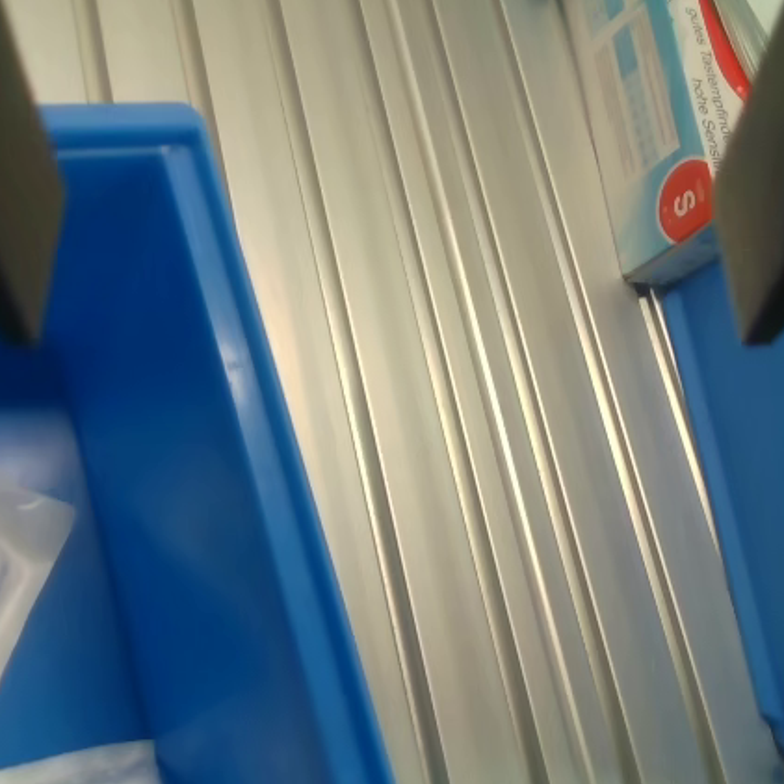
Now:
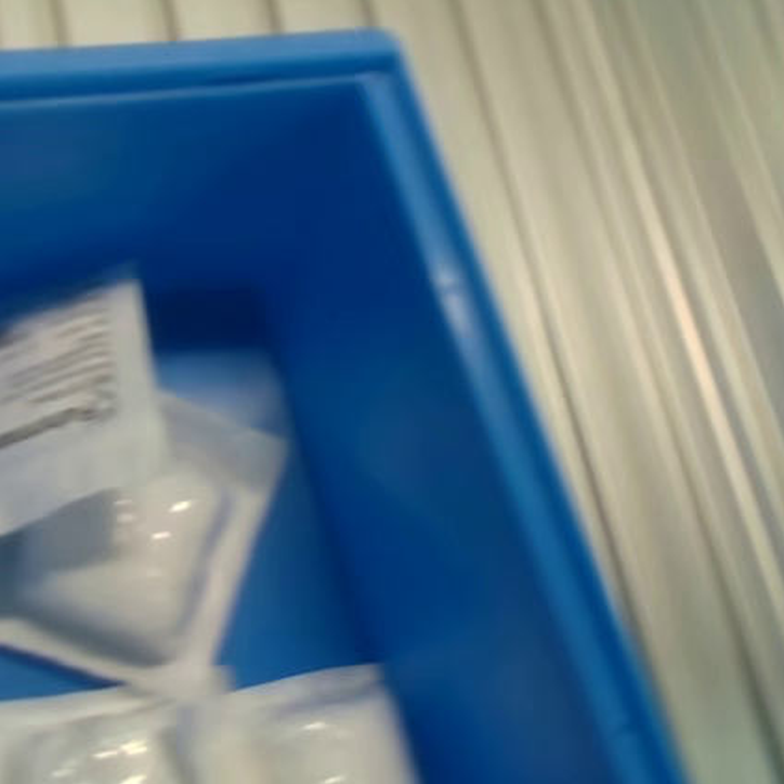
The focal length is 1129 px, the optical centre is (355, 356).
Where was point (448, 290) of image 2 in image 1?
[232, 367]
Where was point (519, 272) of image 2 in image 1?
[331, 338]
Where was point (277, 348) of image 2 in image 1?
[74, 408]
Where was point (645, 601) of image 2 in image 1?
[434, 671]
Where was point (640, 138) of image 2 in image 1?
[457, 211]
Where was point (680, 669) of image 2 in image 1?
[464, 740]
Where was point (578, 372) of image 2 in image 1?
[383, 440]
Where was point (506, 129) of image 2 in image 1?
[327, 194]
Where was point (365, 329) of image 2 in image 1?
[155, 402]
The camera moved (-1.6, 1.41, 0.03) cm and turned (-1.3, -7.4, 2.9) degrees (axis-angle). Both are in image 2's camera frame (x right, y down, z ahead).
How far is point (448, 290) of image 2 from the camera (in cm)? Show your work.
Match in image 1: (232, 367)
Lens distortion: small
Without the rotation = (232, 367) rotated by (1.3, 7.4, -2.9) degrees = (378, 344)
Disparity in x = 378 − 448 = -70 px
Pixels from centre = 378 − 355 = 23 px
Depth = (focal length × move right − pixels from centre × move ahead) / disparity = (1129 × (-1.6) − 23 × 0.03) / (-70) = (-1806.4 − 0.69) / (-70) = -1807.09 / (-70) = 25.8 cm
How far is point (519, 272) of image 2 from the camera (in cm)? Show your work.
Match in image 1: (331, 338)
Lens distortion: small
Without the rotation = (331, 338) rotated by (1.3, 7.4, -2.9) degrees = (476, 310)
Disparity in x = 476 − 519 = -43 px
Pixels from centre = 476 − 355 = 121 px
Depth = (focal length × move right − pixels from centre × move ahead) / disparity = (1129 × (-1.6) − 121 × 0.03) / (-43) = (-1806.4 − 3.63) / (-43) = -1810.03 / (-43) = 42.1 cm
